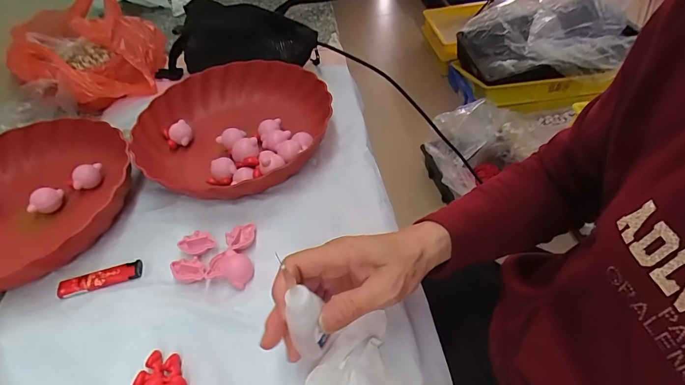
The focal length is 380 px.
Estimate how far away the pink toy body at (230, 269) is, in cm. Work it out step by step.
Edge pixels: (209, 262), (253, 276)
True size ≈ 4.4 cm
Size in the image = sqrt((253 - 209)^2 + (276 - 262)^2) = 46 px
Depth = focal length * true size / size in the image = 380 * 4.4 / 46 = 36.3 cm
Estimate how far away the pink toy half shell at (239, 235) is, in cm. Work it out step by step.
Edge pixels: (225, 236), (255, 236)
True size ≈ 3.2 cm
Size in the image = 255 - 225 = 30 px
Depth = focal length * true size / size in the image = 380 * 3.2 / 30 = 40.5 cm
